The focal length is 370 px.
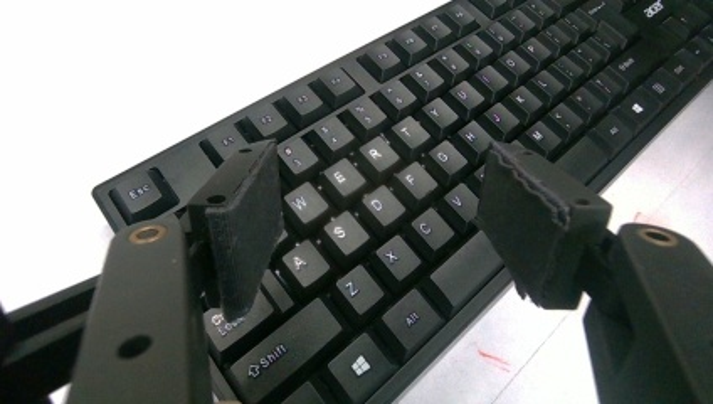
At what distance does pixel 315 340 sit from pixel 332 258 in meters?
0.03

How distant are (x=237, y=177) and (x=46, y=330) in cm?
4.5

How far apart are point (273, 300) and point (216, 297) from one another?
47mm

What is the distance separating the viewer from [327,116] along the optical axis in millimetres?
161

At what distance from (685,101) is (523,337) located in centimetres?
16.5

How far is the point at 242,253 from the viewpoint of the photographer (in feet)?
0.27

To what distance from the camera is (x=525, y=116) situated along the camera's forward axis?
17.5 centimetres

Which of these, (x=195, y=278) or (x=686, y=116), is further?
(x=686, y=116)

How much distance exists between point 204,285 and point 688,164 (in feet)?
0.81

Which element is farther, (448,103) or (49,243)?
(448,103)

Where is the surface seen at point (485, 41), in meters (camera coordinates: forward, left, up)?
(0.198, -0.071, 0.087)

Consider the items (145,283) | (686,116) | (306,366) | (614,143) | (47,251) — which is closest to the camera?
(145,283)

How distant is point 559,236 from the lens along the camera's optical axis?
0.241 feet

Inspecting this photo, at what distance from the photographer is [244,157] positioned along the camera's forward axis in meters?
0.10

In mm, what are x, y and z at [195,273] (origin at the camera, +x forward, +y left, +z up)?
(71, 31, -14)

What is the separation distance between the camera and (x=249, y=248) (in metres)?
0.09

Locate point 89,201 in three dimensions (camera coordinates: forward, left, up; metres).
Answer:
(0.152, 0.111, 0.000)

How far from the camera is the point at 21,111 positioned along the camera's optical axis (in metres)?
0.17

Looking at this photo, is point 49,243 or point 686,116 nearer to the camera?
point 49,243

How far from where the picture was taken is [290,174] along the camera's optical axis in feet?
0.48

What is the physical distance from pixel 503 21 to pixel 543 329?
6.40 inches

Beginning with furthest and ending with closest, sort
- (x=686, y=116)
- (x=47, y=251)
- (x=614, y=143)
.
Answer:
(x=686, y=116)
(x=614, y=143)
(x=47, y=251)

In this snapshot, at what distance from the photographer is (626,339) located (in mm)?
61
